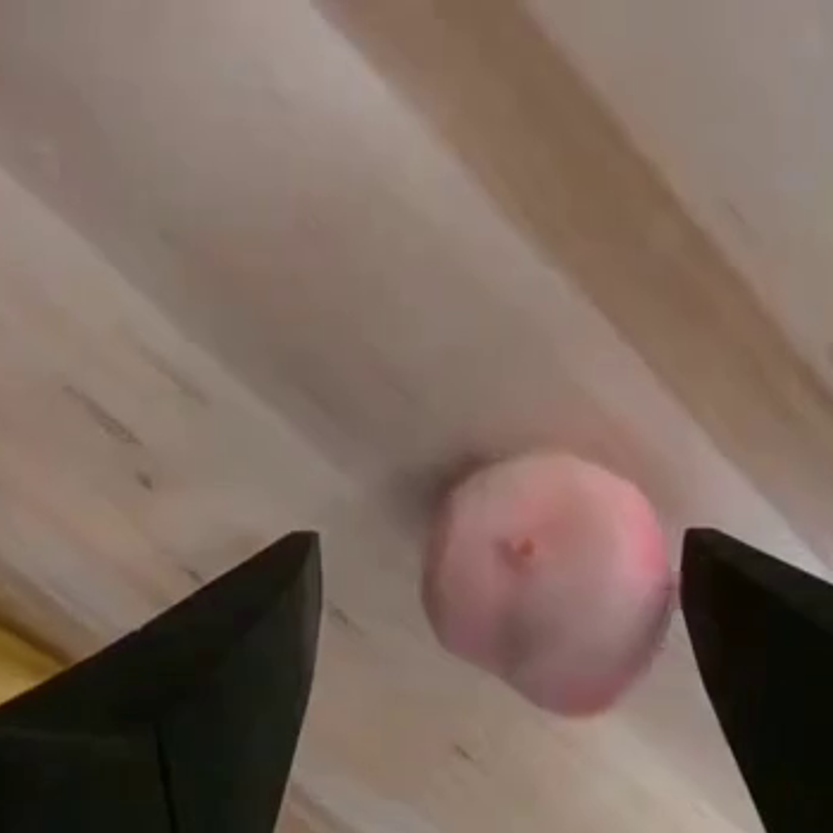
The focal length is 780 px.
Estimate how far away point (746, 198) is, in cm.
9.5
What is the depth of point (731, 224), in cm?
9.7
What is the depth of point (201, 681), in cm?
6.5
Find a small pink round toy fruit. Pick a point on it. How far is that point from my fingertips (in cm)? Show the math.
Where the fingertips would meet: pixel (515, 562), depth: about 10.9 cm
Small pink round toy fruit: pixel (548, 579), depth: about 9.0 cm
Ahead = object depth - fingertip depth = 9.0 - 10.9 = -1.9 cm
Right of the fingertips: about 0.2 cm
Down from the fingertips: about -0.1 cm
Distance = sqrt(ahead^2 + right^2 + down^2) = sqrt((-1.9)^2 + 0.2^2 + (-0.1)^2) = 1.9 cm
